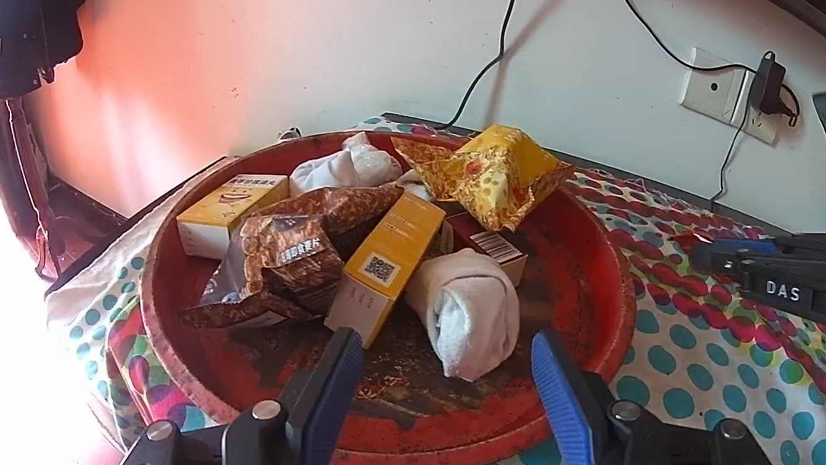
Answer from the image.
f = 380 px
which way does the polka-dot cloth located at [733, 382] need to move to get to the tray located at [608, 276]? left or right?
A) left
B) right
A)

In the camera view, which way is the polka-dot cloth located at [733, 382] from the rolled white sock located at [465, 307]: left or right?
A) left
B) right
B)

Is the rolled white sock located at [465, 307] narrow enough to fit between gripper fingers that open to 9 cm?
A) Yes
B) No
A)

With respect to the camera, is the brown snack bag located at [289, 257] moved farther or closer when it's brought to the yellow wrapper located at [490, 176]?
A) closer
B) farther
B)

